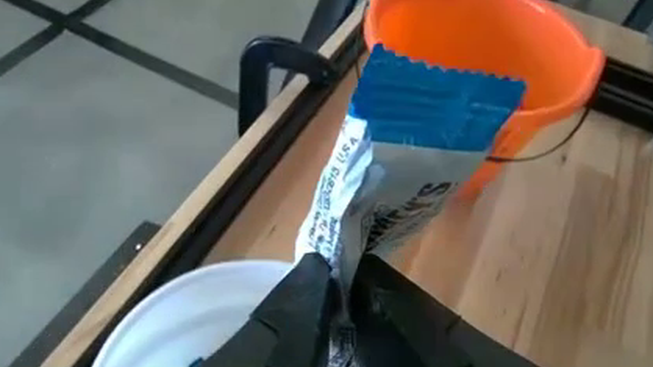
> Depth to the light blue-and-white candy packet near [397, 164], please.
Approximately 8.9cm.
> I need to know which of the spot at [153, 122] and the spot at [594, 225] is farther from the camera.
The spot at [153, 122].
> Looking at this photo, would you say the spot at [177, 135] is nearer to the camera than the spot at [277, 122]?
No.
